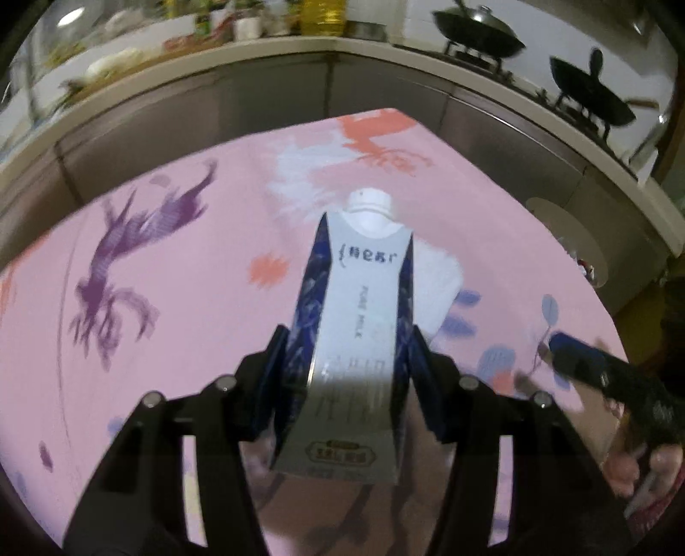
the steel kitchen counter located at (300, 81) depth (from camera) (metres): 0.593
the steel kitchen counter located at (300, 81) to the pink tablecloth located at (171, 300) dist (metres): 0.694
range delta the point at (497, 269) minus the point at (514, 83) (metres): -0.228
